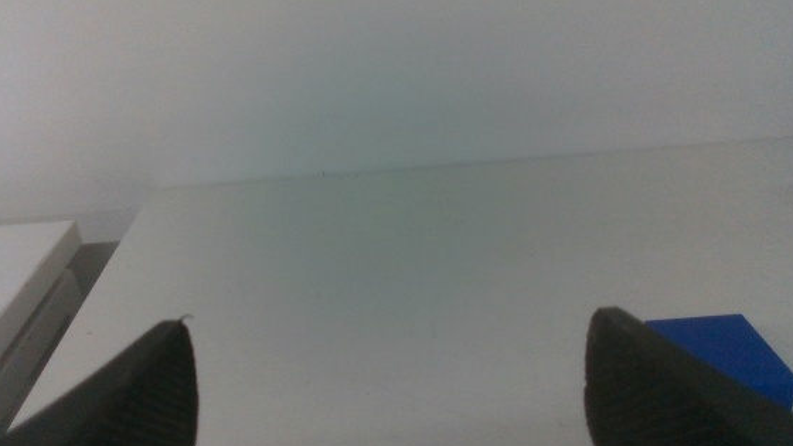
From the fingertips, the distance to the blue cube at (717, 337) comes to 0.25 metres.
